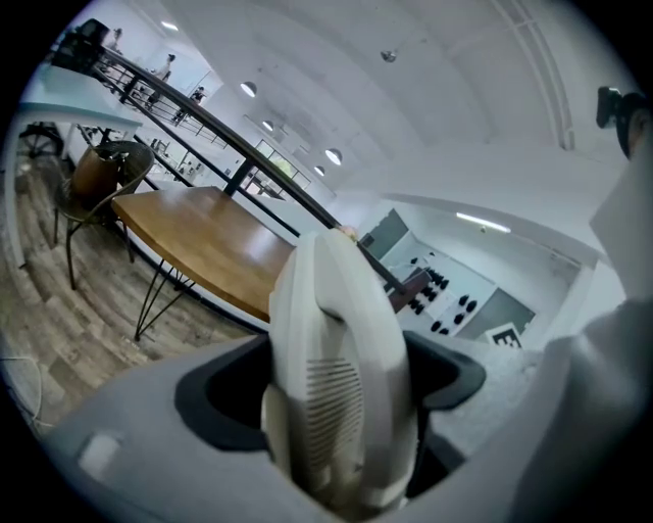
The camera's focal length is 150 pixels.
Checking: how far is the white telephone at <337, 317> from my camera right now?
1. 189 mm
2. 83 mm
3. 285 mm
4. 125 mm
2
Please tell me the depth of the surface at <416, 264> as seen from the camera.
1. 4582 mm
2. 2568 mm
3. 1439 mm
1
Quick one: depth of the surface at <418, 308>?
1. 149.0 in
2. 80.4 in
1
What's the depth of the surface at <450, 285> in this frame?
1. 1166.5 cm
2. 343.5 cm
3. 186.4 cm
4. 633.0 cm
2
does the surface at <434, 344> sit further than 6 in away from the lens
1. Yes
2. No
2
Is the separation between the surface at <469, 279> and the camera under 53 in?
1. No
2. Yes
1
